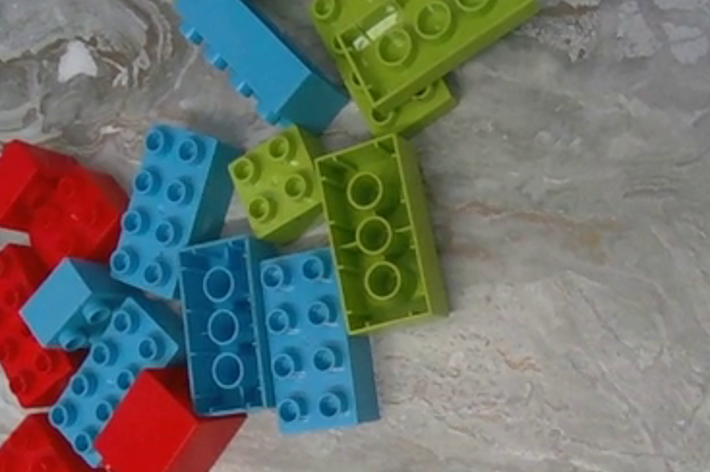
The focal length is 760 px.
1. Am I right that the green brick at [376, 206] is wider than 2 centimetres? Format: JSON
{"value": true}
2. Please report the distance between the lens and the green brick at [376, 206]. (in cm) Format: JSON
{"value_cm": 25.8}
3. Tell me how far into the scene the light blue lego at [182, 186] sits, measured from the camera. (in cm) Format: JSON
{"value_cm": 28.2}
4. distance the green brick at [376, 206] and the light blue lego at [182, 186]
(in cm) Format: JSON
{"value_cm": 7.9}
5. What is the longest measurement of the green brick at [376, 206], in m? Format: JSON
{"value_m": 0.063}
